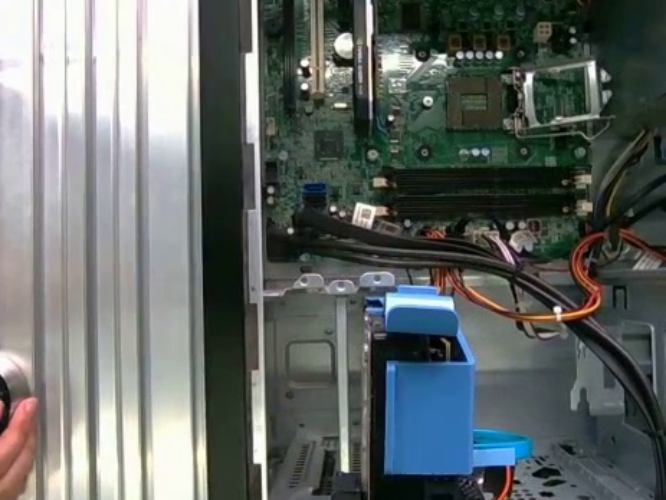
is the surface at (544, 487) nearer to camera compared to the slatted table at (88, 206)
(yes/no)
Yes.
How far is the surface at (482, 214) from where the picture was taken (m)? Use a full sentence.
Relative to the camera, the surface at (482, 214) sits at a depth of 0.413 m.
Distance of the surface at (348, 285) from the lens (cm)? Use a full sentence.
The surface at (348, 285) is at a depth of 28.3 cm.
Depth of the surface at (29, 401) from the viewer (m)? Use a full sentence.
Measured from the camera, the surface at (29, 401) is 0.433 m away.
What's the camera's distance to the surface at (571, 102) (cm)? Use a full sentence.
The estimated depth of the surface at (571, 102) from the camera is 42.1 cm.
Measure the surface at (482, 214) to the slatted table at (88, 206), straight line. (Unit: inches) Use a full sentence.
distance from the surface at (482, 214) to the slatted table at (88, 206) is roughly 11.8 in
